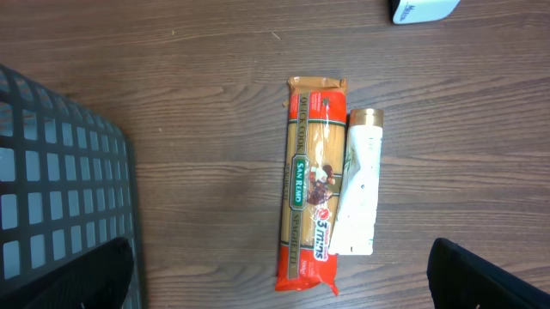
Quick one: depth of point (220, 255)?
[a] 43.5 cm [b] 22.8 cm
a
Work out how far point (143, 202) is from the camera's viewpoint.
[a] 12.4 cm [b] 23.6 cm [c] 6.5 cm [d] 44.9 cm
d
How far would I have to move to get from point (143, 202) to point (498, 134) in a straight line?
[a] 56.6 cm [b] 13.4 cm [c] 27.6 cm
a
